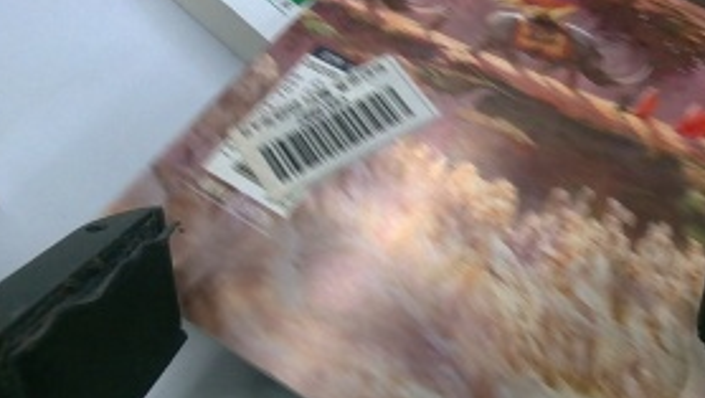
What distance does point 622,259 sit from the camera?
0.093 meters

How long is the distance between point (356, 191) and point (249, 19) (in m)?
0.065

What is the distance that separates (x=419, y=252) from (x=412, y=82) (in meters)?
0.037

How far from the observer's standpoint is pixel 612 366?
8.5cm

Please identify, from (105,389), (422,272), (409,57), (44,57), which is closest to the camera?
(105,389)

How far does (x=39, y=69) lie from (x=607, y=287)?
148 millimetres

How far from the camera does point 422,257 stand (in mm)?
93

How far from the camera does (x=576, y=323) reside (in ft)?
0.288

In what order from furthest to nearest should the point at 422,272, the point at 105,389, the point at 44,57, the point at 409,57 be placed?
the point at 44,57 → the point at 409,57 → the point at 422,272 → the point at 105,389

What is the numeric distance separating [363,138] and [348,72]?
0.053 feet

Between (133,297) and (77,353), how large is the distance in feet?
0.038

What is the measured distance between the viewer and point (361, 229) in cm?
9.5

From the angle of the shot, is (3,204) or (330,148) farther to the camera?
(3,204)

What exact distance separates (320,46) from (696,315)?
0.287 feet

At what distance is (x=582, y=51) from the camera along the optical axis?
12.0cm

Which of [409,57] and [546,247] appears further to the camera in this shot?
[409,57]

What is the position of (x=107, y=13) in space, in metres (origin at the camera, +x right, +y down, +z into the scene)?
(-0.068, -0.051, 0.163)

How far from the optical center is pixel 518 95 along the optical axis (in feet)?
0.365

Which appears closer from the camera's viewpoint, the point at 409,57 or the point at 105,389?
the point at 105,389

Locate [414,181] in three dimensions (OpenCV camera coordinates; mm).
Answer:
(11, -3, 100)

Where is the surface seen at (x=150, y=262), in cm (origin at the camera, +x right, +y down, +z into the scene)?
(-2.9, 0.9, 8.1)

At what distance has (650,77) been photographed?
0.383 ft

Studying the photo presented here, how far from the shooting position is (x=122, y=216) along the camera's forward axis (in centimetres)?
8.4
